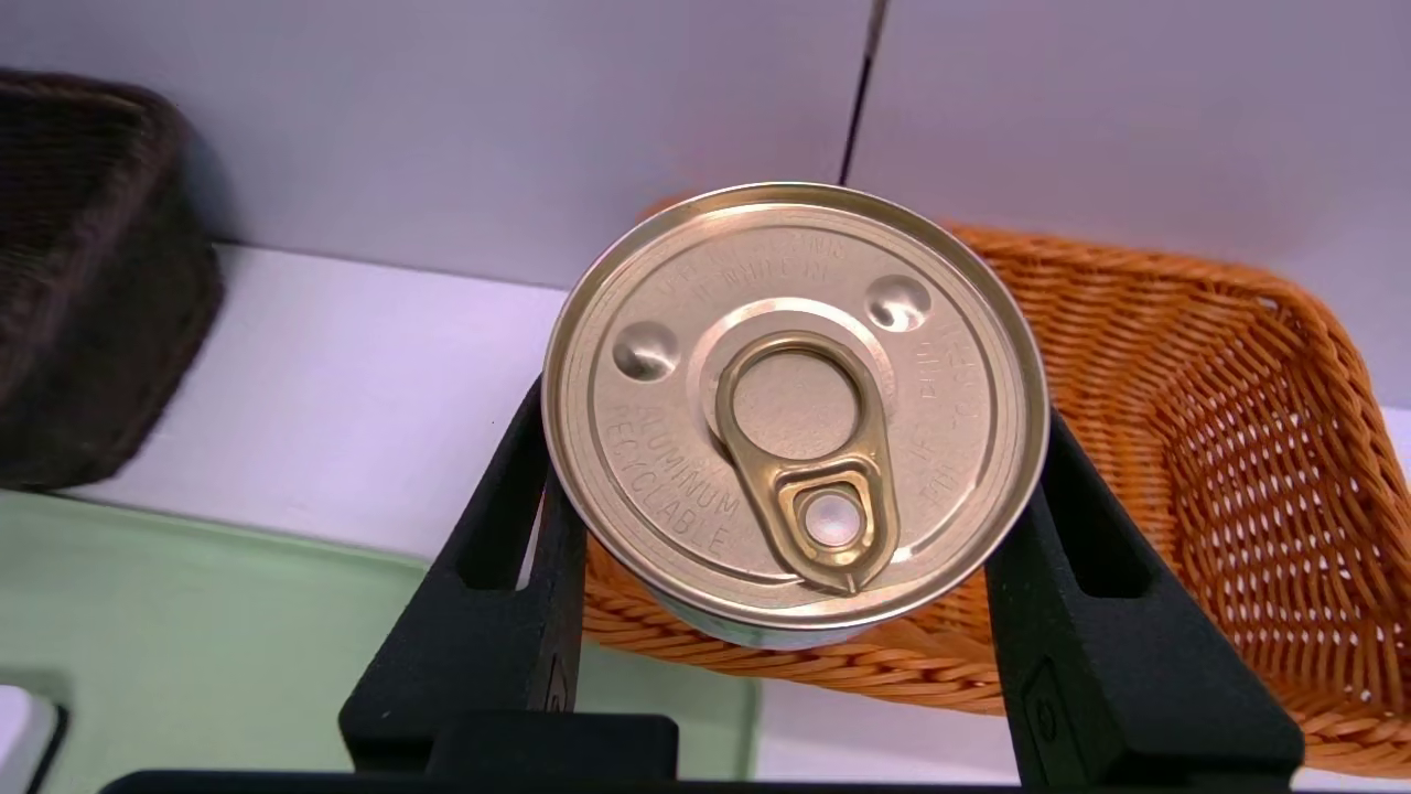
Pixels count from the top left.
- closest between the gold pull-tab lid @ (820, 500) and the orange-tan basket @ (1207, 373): The gold pull-tab lid
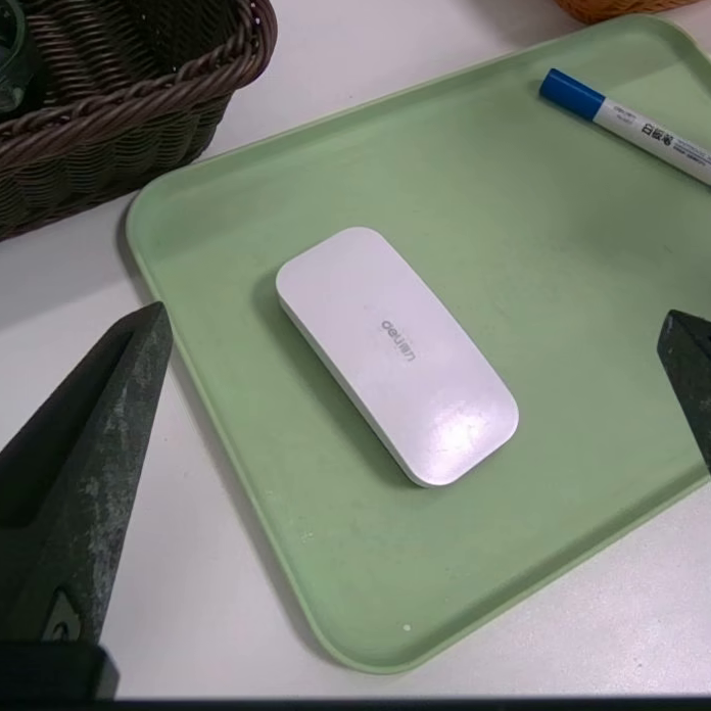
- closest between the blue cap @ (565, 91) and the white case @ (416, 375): The white case
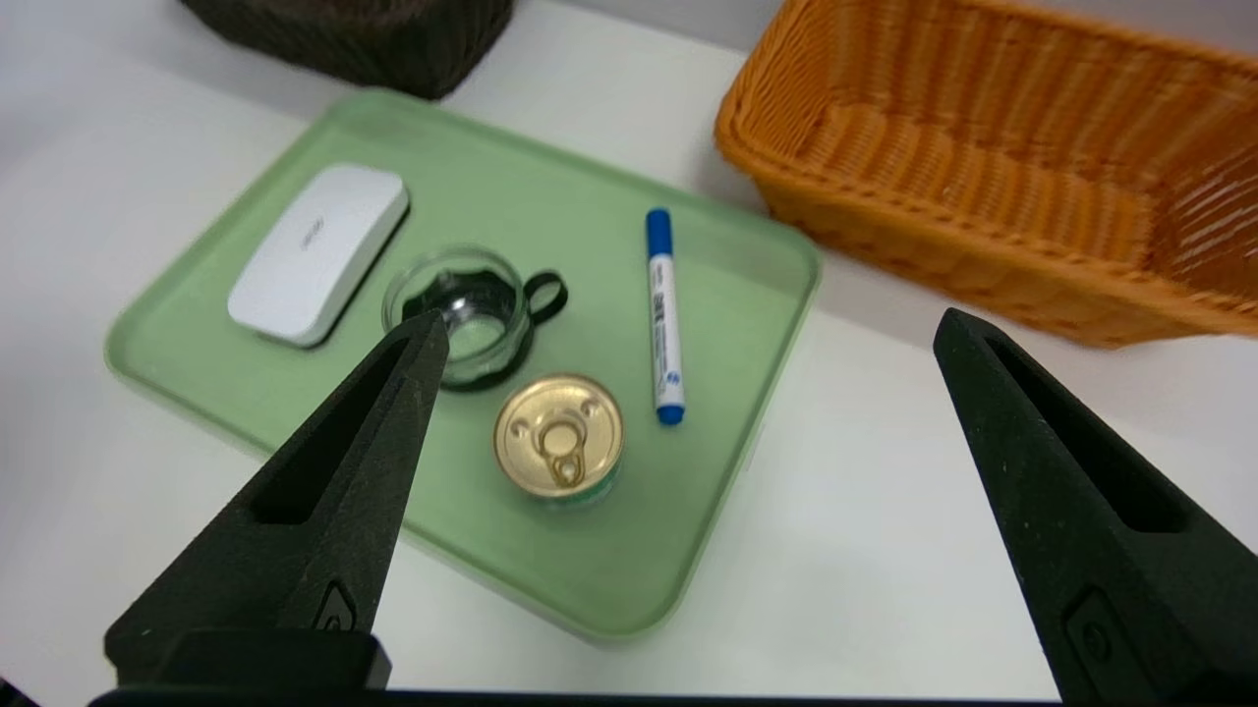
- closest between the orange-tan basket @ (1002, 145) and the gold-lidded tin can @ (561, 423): The gold-lidded tin can
